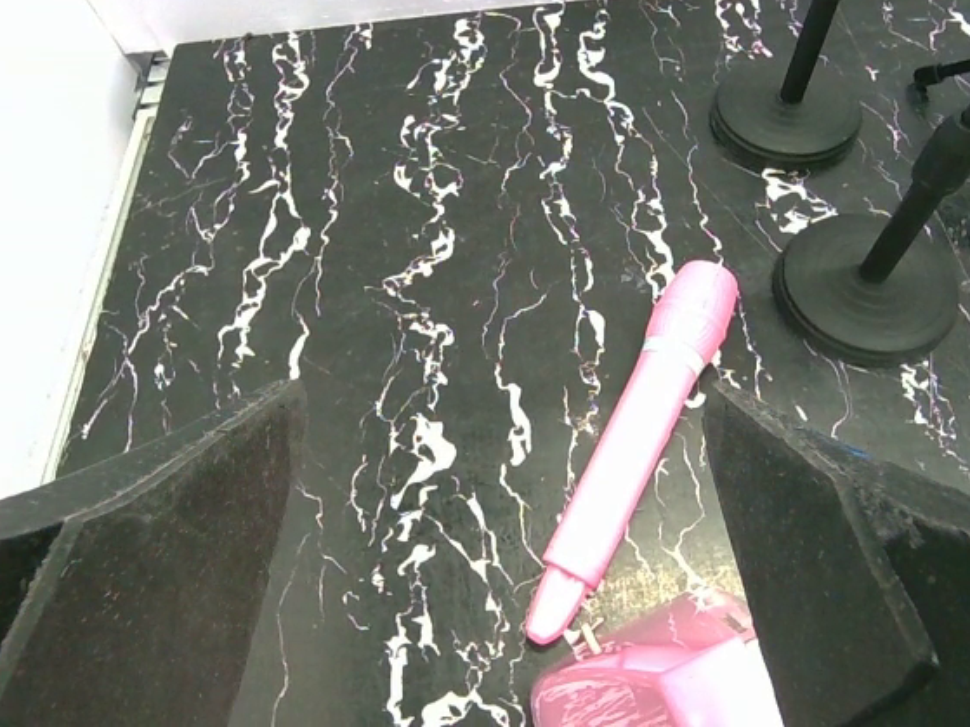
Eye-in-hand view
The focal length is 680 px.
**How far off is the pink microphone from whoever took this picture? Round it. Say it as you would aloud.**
forty centimetres

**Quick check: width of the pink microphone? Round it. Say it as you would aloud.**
three centimetres

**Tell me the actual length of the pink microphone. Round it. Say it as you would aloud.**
twenty-three centimetres

